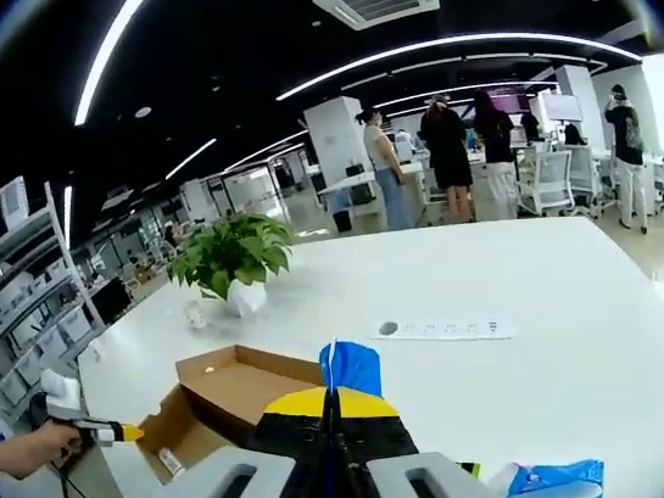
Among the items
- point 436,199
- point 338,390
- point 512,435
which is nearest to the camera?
point 338,390

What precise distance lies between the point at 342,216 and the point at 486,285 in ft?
12.350

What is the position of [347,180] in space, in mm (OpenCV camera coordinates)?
(250, -1084, 3988)

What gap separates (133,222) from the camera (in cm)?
507.3

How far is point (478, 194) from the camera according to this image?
259.3cm

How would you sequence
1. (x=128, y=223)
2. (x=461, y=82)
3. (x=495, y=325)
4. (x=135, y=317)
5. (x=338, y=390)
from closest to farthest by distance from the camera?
(x=338, y=390) < (x=495, y=325) < (x=135, y=317) < (x=461, y=82) < (x=128, y=223)

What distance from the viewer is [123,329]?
39.21 inches

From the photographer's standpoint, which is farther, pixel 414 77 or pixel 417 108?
pixel 417 108

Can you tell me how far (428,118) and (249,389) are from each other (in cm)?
280.7

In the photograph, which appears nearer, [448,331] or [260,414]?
[260,414]

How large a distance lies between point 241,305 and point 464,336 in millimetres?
612

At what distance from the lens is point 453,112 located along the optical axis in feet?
7.208

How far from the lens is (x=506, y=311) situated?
0.418m

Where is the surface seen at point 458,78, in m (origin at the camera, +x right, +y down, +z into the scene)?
(2.944, -4.083, 4.547)

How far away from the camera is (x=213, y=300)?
0.963 metres

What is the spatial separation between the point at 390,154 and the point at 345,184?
4.451 feet

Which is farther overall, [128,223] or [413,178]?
[128,223]

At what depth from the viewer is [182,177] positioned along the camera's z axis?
5.530m

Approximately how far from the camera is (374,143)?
245.9cm

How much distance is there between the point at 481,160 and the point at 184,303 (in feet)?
9.641

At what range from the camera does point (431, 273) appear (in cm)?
65.1

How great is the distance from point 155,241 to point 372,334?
6740 millimetres

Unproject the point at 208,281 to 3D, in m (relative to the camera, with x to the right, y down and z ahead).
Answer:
(-0.344, 0.088, 0.658)
